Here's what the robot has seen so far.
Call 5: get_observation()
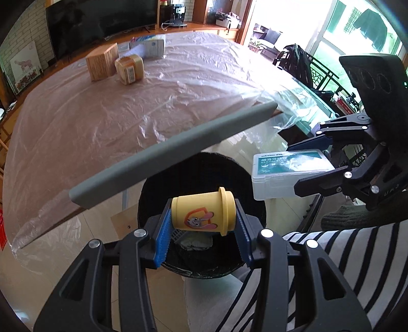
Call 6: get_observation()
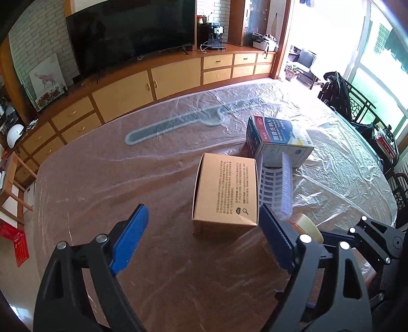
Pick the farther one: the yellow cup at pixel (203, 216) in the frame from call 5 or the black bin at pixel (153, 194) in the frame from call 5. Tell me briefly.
It's the black bin.
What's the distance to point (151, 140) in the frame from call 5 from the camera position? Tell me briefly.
Roughly 16.8 cm from the viewpoint.
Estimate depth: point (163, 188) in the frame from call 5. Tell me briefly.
Approximately 29.6 cm.
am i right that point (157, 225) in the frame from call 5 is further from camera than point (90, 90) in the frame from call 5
no
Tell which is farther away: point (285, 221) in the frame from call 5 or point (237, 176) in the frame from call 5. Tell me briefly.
Point (285, 221) in the frame from call 5 is further away.
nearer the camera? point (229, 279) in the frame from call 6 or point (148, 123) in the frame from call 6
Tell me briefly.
Should be point (229, 279) in the frame from call 6.
